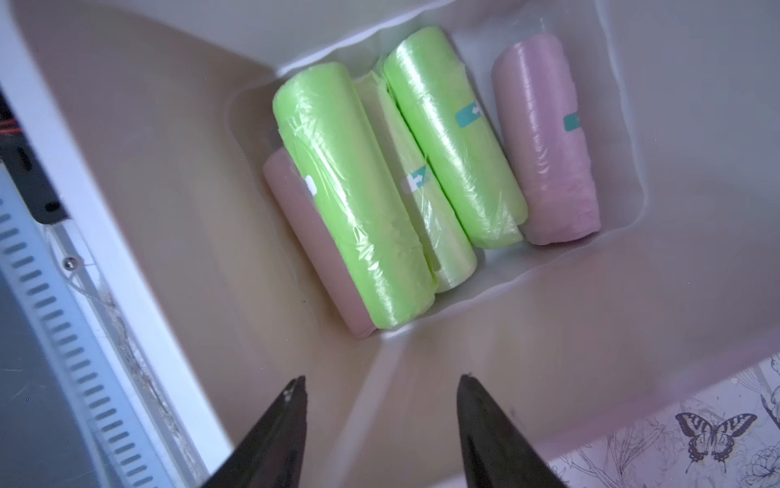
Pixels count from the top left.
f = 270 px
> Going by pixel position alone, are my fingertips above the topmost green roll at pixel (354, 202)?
no
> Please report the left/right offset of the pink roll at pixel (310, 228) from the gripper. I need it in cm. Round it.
left: 5
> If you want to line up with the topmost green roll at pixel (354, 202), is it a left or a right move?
left
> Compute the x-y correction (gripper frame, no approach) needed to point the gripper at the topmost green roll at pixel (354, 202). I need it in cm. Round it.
left: 2, up: 4
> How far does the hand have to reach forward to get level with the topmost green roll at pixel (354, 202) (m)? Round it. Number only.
0.08
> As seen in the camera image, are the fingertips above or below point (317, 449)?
above
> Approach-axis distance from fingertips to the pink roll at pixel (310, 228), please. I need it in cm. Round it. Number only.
10
